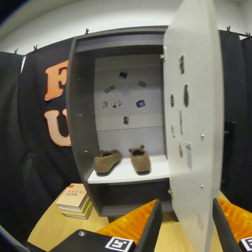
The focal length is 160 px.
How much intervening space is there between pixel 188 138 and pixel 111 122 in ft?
1.952

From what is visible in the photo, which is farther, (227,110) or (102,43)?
(227,110)

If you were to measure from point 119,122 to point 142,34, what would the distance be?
496 mm

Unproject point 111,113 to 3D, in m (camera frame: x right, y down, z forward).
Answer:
(-0.079, -0.075, 0.826)

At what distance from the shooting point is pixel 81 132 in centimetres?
61.9

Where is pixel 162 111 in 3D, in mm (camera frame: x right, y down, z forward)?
(182, -87, 787)

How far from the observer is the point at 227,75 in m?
0.880

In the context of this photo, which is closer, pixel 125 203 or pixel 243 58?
pixel 125 203

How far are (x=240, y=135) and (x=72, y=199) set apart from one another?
3.938 ft

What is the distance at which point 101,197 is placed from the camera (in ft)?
2.210

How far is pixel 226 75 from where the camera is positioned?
2.888 ft

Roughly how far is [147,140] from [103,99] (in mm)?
342

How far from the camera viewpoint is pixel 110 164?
2.039 feet

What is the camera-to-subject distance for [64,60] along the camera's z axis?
3.240ft

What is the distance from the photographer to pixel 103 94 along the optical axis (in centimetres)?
82.2

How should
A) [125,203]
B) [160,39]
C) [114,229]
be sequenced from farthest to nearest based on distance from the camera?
[125,203] > [160,39] > [114,229]

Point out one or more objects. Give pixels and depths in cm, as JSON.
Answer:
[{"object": "cabinet", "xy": [80, 115], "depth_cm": 62.6}, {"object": "shelf", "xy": [128, 175], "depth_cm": 57.0}, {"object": "door", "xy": [193, 115], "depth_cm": 22.8}, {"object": "table", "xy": [171, 249], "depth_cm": 41.0}]

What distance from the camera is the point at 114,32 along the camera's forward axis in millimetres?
487
